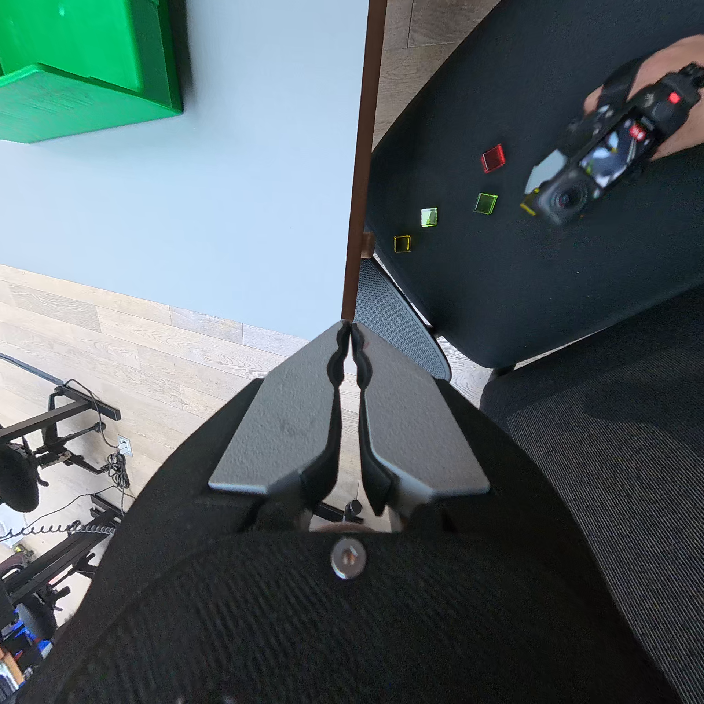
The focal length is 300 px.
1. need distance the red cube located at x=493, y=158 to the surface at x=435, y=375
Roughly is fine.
33 cm
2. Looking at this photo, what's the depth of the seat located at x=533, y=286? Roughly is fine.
47 cm
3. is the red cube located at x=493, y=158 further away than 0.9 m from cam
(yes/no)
No
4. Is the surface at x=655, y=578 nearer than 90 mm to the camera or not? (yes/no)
No
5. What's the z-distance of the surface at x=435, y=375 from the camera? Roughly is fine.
42 cm
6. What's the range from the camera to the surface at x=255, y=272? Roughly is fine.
28 cm
